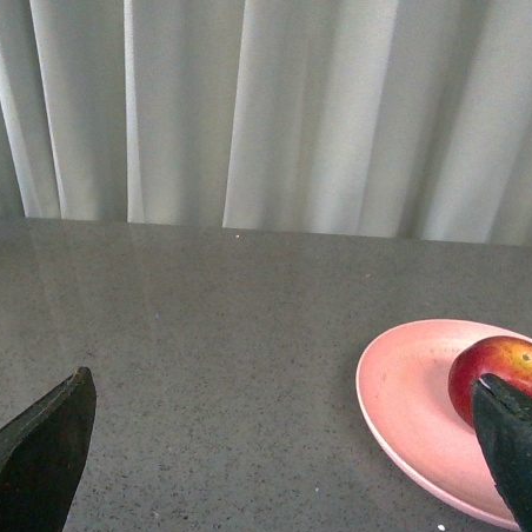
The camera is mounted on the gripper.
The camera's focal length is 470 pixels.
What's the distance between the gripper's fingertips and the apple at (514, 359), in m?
0.334 m
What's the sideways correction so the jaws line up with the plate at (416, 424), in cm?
14.5 cm to the right
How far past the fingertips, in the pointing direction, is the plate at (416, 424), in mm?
210 mm
